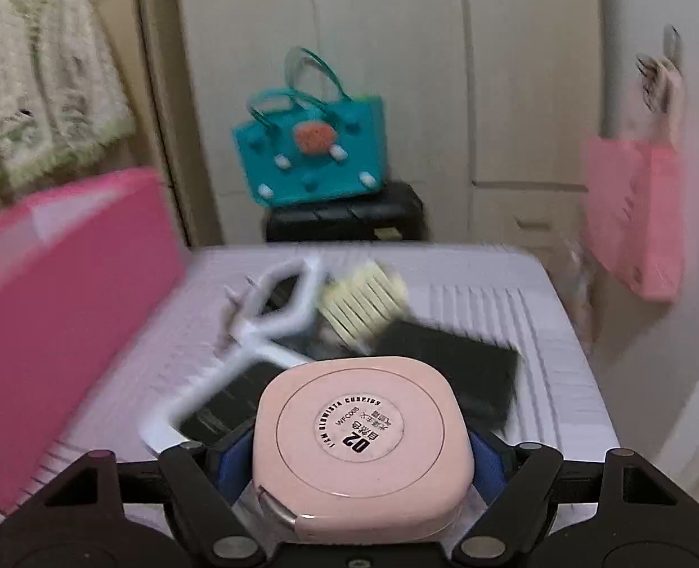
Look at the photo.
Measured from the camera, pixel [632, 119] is 0.63 m away.
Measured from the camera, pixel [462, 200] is 1.05 m away.
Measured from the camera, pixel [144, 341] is 0.30 m away.
